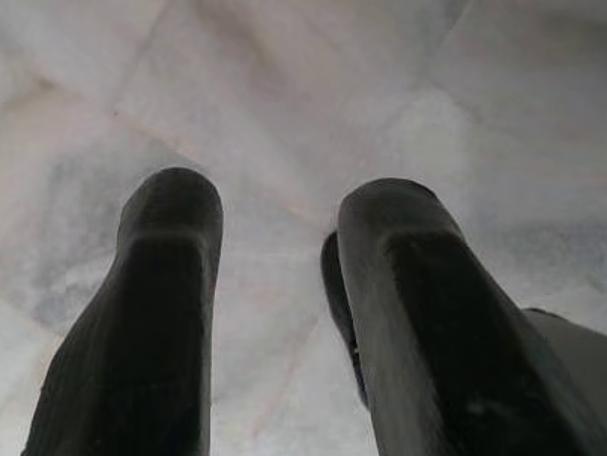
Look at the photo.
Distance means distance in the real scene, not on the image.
Report the point-to-point distance between the spot at (x=36, y=351) and the spot at (x=281, y=455). A rough figure will do.
Answer:
282 millimeters
From this vantage point, how far off is the spot at (x=322, y=163)? A rough figure will do.
Answer:
625 millimeters
Report the depth value at the spot at (x=271, y=334). A rough figure will do.
Answer:
639 millimeters
